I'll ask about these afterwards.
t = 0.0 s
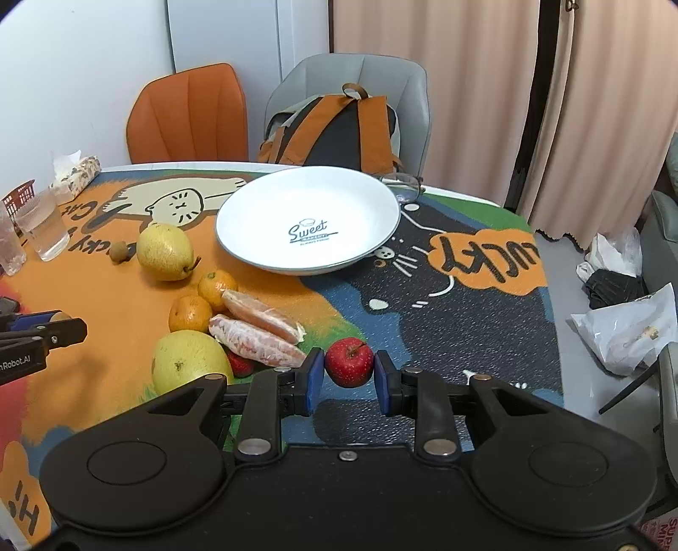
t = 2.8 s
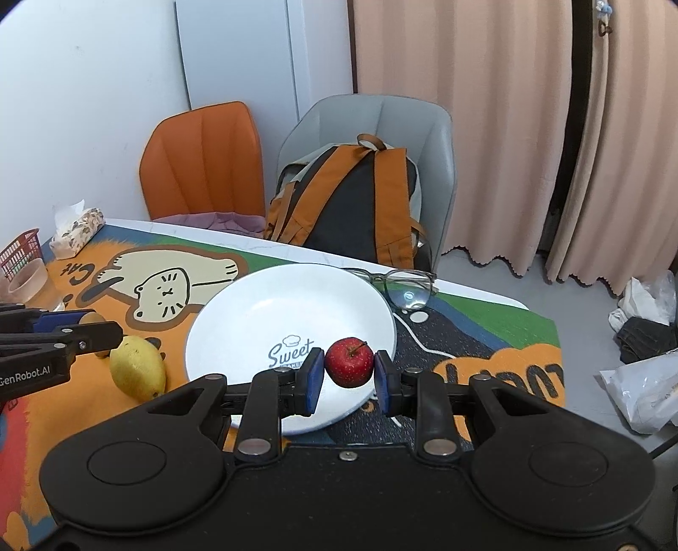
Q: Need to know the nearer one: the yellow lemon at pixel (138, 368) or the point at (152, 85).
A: the yellow lemon at pixel (138, 368)
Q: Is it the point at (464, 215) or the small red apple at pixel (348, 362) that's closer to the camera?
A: the small red apple at pixel (348, 362)
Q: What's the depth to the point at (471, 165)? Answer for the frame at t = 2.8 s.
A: about 1.297 m
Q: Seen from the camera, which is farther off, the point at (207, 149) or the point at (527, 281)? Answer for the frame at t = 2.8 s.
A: the point at (527, 281)
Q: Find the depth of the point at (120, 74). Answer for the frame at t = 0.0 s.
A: about 0.727 m
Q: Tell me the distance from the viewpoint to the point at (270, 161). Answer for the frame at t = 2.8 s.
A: about 1.033 m
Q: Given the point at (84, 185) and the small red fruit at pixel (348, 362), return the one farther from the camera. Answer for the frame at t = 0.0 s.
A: the point at (84, 185)
